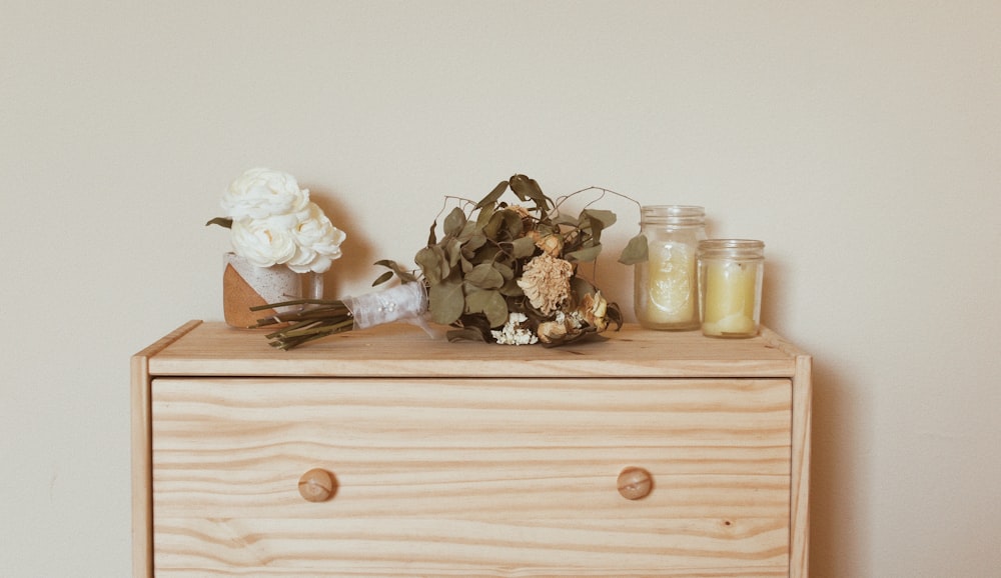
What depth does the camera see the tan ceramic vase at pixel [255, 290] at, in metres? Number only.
1.338
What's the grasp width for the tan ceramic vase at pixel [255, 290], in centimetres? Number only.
8.0
